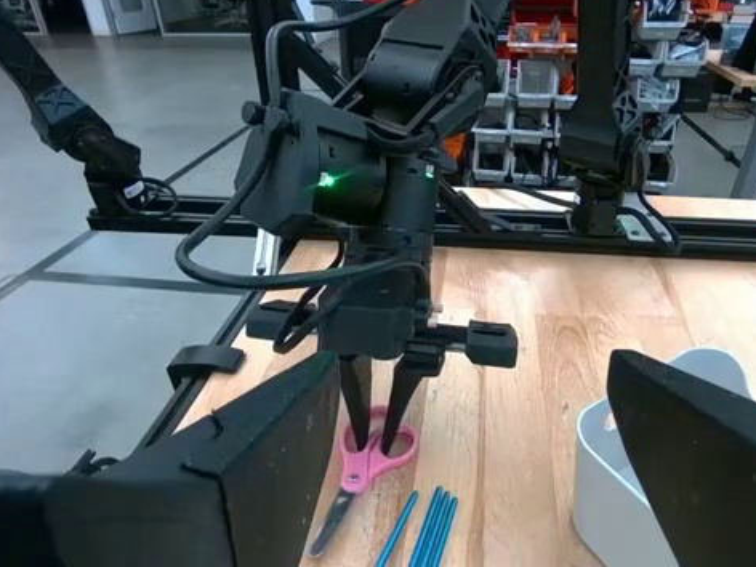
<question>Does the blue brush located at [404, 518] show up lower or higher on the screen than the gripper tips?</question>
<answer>In the photo, the blue brush located at [404, 518] appears lower than the gripper tips.</answer>
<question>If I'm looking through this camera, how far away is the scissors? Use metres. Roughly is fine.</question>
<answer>0.36 m, roughly.</answer>
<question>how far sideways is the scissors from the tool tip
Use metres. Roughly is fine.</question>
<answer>Something like 0.05 m to the left.</answer>
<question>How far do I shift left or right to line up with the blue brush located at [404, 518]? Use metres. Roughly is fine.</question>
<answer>Maybe 0.02 m to the left.</answer>
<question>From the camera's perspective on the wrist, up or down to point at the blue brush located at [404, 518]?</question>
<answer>Down, in the image.</answer>
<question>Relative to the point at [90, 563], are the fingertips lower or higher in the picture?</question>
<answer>The fingertips are higher in the picture.</answer>
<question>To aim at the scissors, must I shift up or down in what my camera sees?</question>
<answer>It has to go down to point at the scissors.</answer>
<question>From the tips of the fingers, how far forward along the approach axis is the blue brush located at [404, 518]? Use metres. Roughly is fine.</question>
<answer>About 0.16 m.</answer>
